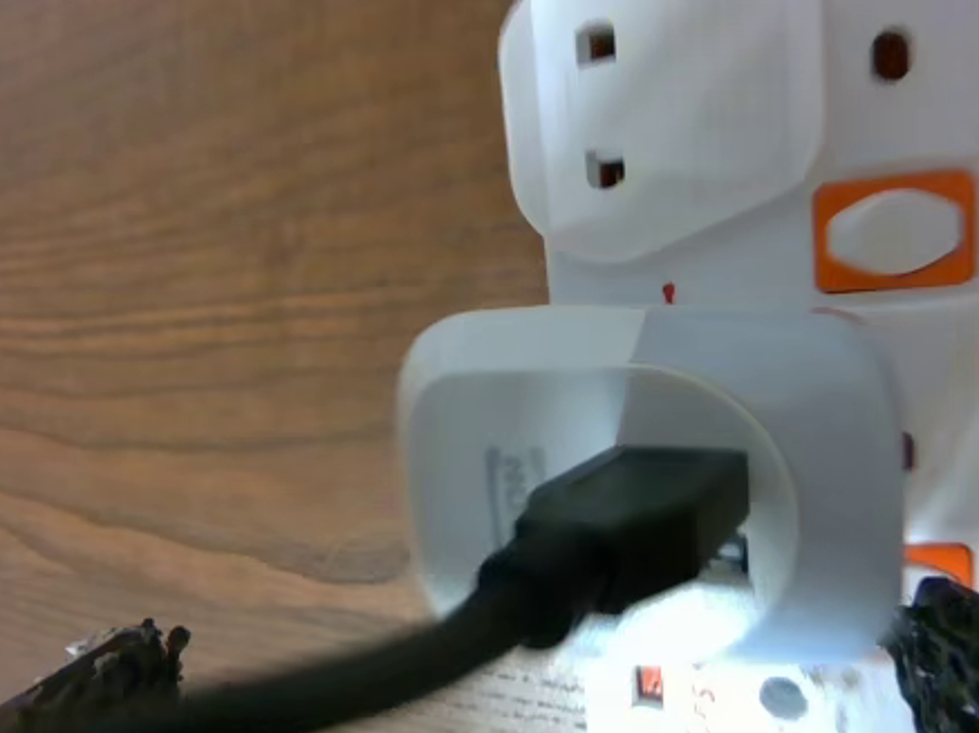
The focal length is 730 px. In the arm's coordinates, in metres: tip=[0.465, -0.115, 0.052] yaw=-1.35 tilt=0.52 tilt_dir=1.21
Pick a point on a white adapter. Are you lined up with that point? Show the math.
White adapter: pixel (545, 384)
Spot straight below the gripper: (650, 520)
Gap right in the image ≈ 0.003 m
Gap up in the image ≈ 0.036 m
Image right, in the arm's axes = (cos(yaw), sin(yaw)) = (cos(-1.35), sin(-1.35)) = (0.219, -0.976)
Image up, in the arm's axes = (-sin(yaw), cos(yaw)) = (0.976, 0.219)
Move = gap right · image right + gap up · image up = 0.003 · (0.219, -0.976) + 0.036 · (0.976, 0.219) = (0.036, 0.005) m
New position = tip + move = (0.465, -0.115) + (0.036, 0.005) = (0.501, -0.110) m
Distance to move = √(0.036² + 0.005²) = 0.036 m
Lined up (within 0.02 m)? 0.036 ≥ 0.02, so no
